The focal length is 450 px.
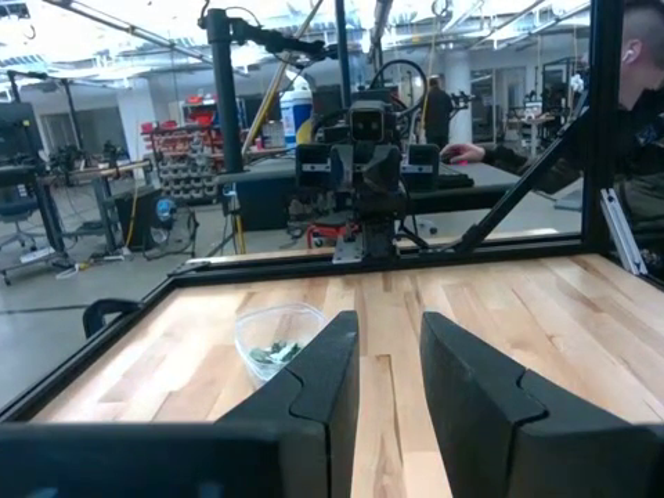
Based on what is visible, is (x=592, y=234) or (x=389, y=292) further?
(x=592, y=234)

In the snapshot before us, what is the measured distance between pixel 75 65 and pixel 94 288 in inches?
96.72

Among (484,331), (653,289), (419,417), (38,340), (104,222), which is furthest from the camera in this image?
(104,222)

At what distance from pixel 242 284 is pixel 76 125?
4266 mm

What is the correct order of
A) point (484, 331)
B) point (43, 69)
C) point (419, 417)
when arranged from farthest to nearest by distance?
point (43, 69) → point (484, 331) → point (419, 417)

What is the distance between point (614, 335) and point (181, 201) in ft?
12.38

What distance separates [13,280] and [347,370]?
12.299 feet

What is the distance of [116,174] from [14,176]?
685 millimetres

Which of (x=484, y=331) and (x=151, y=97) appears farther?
(x=151, y=97)

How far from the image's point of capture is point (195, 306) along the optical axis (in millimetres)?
610

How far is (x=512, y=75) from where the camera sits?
12.917 ft

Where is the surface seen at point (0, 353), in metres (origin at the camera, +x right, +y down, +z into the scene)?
(-1.578, 0.498, 2.173)

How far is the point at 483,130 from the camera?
13.036ft

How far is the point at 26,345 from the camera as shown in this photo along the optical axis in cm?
222.1

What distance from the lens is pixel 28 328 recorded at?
7.824 ft

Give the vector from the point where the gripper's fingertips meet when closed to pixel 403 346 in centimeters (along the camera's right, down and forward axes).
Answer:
(6.0, 8.1, 35.2)

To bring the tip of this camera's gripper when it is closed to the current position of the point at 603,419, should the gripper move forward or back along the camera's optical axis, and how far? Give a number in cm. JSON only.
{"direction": "back", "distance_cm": 5.2}

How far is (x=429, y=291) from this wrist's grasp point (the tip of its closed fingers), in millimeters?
475

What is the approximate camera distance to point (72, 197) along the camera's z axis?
4.20 metres

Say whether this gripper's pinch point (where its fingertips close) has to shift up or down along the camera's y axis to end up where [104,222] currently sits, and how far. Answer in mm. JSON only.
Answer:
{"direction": "up", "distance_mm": 231}

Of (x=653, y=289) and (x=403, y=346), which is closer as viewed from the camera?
(x=403, y=346)

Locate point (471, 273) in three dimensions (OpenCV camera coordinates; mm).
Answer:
(192, 33, 609)

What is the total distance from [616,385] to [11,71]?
509.5cm

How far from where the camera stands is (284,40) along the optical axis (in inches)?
46.59

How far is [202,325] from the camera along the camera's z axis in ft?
1.81

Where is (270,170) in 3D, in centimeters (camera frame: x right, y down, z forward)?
(-14.8, -18.9, 109.4)

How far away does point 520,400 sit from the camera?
0.207ft
